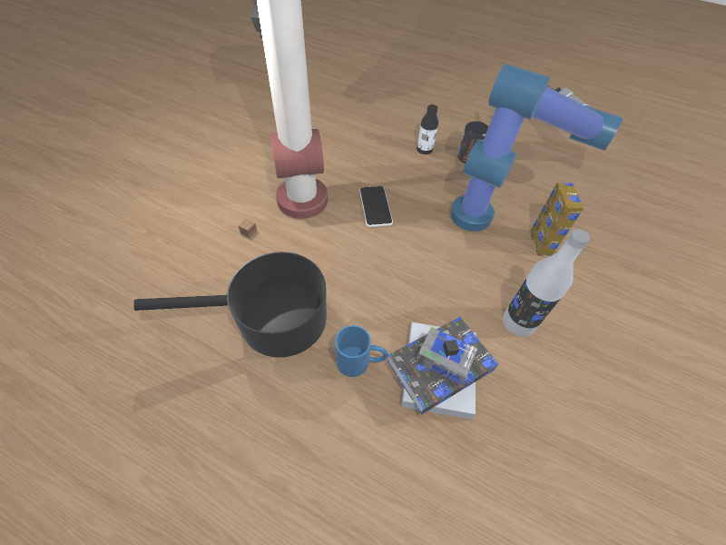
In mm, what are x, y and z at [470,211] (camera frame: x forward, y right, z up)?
(1064, 285, 162)

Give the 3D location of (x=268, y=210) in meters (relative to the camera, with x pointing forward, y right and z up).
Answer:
(1.111, -0.262, 0.172)

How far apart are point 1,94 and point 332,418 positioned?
161.6 cm

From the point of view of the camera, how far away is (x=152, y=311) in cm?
91.2

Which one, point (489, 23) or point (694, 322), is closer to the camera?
point (694, 322)

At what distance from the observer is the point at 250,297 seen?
0.930m

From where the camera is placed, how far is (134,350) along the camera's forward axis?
2.805 ft

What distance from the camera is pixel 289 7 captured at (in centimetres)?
73.2

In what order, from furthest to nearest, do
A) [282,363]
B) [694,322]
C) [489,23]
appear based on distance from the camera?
[489,23]
[694,322]
[282,363]

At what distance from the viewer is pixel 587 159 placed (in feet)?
4.247

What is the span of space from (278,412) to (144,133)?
102.7 centimetres

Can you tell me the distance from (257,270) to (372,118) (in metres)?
0.768

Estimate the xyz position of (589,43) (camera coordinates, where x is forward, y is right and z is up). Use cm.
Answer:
(178.3, 100.6, 101.8)

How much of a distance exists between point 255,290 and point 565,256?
2.143 ft

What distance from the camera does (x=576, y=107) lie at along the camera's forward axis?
3.093ft

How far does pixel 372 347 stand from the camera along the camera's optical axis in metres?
0.788

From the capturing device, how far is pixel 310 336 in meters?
0.839

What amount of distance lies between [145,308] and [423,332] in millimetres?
556

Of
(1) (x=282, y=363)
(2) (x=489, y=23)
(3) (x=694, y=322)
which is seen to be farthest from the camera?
(2) (x=489, y=23)

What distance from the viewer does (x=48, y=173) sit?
1.167 metres

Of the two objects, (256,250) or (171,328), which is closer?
(171,328)

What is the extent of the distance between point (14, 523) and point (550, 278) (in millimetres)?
1018

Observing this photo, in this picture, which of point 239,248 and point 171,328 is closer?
point 171,328
